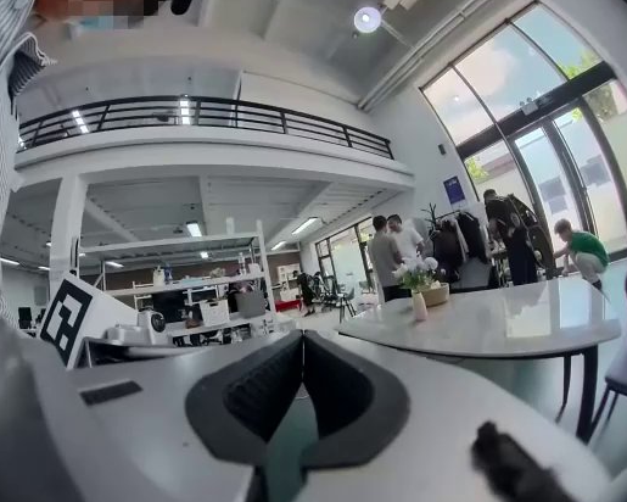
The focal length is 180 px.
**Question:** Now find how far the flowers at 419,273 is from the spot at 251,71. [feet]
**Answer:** Roughly 15 ft.

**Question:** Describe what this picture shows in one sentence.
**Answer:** A wide-angle view past a dark gripper shows a bright, high-ceilinged workspace with tables, white shelving, a railed upper level, and several people near tall windows on the right.

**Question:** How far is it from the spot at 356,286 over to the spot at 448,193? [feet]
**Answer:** roughly 12 ft

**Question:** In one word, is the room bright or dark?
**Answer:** Bright

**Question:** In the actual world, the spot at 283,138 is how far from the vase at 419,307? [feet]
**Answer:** Close to 8 ft.

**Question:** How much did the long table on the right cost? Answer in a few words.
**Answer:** Can't tell from the photo.

